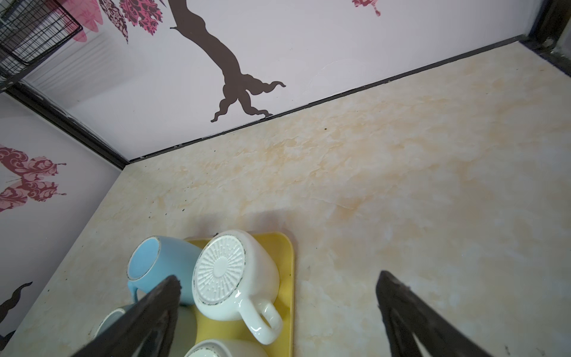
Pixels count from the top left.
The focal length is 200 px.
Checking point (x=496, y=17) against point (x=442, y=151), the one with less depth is point (x=442, y=151).
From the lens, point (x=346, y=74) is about 48 cm away.
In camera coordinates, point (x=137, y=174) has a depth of 68 cm.
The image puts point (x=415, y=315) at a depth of 7 cm.
